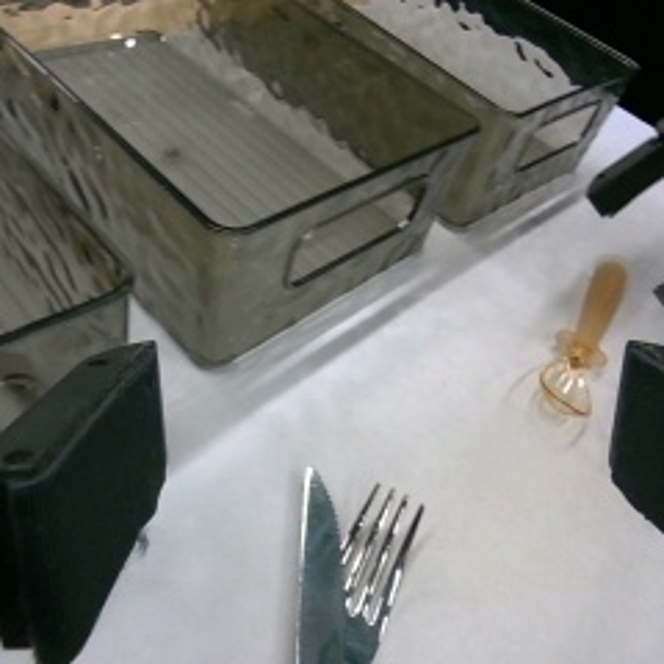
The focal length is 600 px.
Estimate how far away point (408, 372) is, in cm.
27.2
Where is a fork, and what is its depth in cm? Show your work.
Pixel: (374, 560)
Edges: (343, 568), (399, 585)
Apparent span = √((399 − 343)² + (585 − 568)²) = 59 px
Real span ≈ 2.0 cm
Depth = focal length × real span ÷ apparent span = 600 × 2.0 ÷ 59 = 20.3 cm
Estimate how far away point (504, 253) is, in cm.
34.7
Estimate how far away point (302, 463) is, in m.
0.230
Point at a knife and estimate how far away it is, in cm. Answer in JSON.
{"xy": [319, 554], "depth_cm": 20.3}
